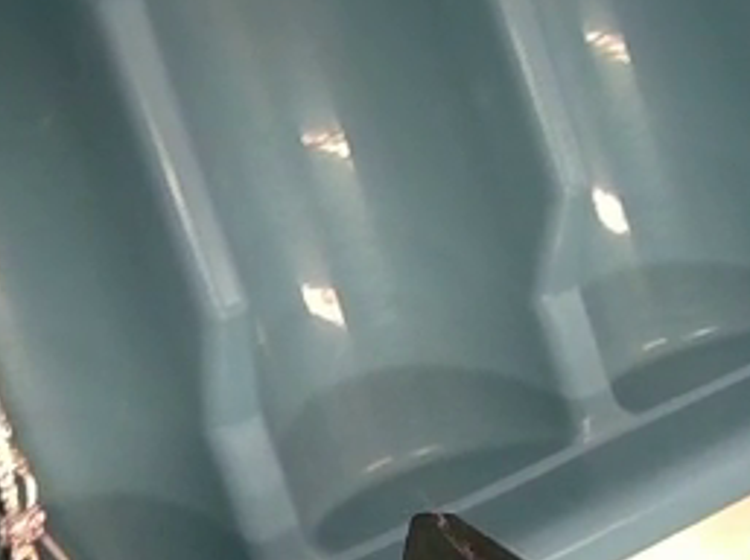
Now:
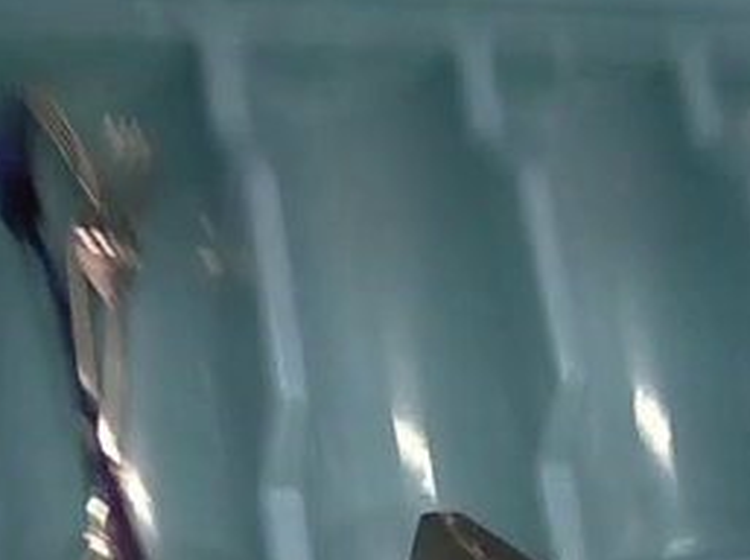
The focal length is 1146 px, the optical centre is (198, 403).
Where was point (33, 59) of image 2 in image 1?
out of view
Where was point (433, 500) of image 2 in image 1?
[408, 352]
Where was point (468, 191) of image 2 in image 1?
out of view
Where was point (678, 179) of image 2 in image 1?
out of view
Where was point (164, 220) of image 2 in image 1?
out of view
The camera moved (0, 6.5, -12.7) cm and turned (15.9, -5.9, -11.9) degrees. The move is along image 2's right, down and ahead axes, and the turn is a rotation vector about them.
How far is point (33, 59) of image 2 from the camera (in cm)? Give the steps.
In image 1: out of view, so can't triangulate
Estimated depth ≈ 47.3 cm
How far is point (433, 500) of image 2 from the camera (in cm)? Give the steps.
In image 1: (408, 352)
Lens distortion: small
Without the rotation = (408, 352) rotated by (-15.9, 5.9, 11.9) degrees = (514, 736)
Disparity in y = 736 − 500 = 236 px
Pixels from centre = 736 − 403 = 333 px
Depth = (focal length × move down − pixels from centre × move ahead) ÷ disparity = (1146 × 6.5 − 333 × (-12.7)) ÷ 236 = (7449 − (-4229.1)) ÷ 236 = 11678.1 ÷ 236 = 49.5 cm
